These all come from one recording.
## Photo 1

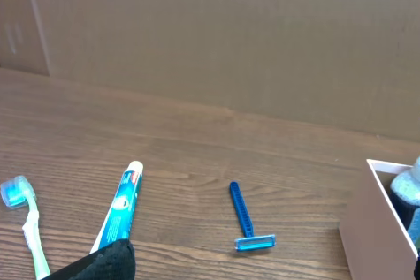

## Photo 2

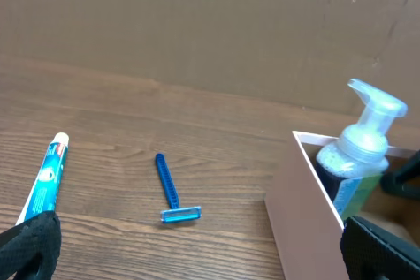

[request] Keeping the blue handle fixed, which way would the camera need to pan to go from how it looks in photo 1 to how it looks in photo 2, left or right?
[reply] Right
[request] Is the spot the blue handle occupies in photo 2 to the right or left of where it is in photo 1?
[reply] Left
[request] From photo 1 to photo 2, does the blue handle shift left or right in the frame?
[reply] Left
